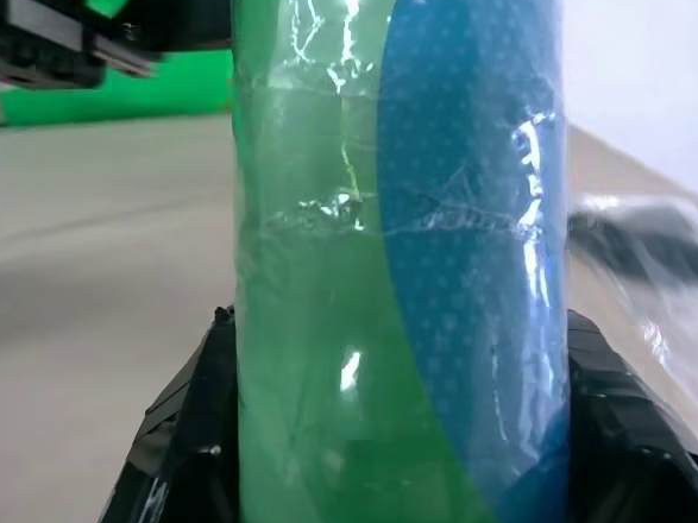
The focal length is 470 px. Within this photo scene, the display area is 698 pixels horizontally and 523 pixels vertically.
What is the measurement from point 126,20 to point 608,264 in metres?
0.380

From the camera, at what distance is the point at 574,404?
6.2 centimetres

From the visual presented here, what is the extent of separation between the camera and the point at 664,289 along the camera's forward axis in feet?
1.212

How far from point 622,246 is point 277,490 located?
403 millimetres

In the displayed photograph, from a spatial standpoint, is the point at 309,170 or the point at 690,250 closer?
the point at 309,170

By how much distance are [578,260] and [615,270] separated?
2.9 centimetres

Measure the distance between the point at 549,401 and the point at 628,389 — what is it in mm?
13

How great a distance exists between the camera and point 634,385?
63mm

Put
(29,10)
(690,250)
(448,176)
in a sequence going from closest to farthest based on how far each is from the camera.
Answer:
(448,176) < (29,10) < (690,250)

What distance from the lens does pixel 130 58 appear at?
137mm

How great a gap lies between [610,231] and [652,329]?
94mm

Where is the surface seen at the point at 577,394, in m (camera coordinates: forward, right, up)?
(0.062, 0.030, -0.018)

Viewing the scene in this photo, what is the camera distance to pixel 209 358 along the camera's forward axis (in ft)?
0.224

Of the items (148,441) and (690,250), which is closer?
(148,441)

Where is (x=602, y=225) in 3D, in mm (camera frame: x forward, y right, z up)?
(397, 212, 30)

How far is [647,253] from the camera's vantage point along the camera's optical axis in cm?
37.7

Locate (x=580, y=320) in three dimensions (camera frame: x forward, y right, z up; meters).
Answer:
(0.078, 0.038, -0.010)

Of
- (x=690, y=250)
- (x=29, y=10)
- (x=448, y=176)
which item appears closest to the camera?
(x=448, y=176)

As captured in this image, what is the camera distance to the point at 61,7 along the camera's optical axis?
118mm

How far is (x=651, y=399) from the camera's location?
62mm

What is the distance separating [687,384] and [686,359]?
0.91 inches

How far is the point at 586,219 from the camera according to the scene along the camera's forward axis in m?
0.407

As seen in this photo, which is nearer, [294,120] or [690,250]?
[294,120]
